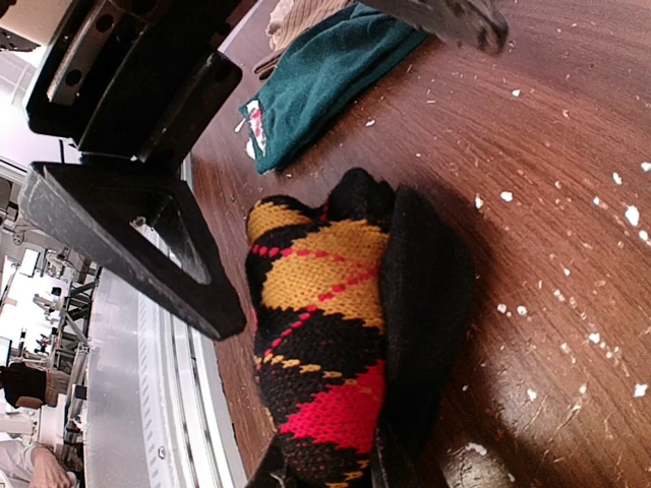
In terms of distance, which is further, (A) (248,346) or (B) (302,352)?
(A) (248,346)

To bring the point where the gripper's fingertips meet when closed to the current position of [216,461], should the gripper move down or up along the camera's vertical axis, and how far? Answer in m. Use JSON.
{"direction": "down", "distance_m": 0.060}

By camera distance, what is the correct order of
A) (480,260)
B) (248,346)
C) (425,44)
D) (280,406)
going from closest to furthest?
(280,406)
(480,260)
(425,44)
(248,346)

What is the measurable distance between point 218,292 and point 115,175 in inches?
2.13

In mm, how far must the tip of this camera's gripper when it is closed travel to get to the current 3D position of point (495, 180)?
87

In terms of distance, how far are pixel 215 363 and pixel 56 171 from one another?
0.439ft

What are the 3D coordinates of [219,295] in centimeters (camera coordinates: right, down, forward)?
(-3.0, 1.4, 8.9)

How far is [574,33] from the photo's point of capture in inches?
3.19

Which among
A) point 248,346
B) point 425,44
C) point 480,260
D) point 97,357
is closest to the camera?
point 480,260

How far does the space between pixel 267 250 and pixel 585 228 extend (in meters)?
0.081

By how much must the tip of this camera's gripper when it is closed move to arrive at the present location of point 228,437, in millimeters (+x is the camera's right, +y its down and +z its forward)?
(-52, 43, 57)

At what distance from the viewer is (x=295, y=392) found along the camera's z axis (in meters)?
0.066

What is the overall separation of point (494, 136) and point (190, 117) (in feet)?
0.354

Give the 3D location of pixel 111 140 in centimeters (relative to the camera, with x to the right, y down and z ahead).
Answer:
(-7.9, -3.6, 10.4)

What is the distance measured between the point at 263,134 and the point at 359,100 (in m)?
0.058

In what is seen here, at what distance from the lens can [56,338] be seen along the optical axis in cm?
235.6

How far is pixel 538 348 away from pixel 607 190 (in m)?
0.044

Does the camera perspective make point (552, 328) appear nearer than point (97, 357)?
Yes

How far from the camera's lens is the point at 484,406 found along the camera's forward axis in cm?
7.6

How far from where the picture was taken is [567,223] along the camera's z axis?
7.4cm

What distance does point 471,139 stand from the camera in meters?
0.103

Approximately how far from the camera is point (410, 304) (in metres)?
0.078

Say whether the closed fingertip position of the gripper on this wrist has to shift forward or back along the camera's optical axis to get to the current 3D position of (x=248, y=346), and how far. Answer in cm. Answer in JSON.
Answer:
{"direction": "forward", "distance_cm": 6.5}

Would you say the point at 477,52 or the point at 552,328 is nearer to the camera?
the point at 552,328

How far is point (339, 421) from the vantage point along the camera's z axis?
6.3cm

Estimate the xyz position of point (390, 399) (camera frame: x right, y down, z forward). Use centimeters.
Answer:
(1.4, 3.7, 7.4)

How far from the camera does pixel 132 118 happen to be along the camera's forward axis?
105 millimetres
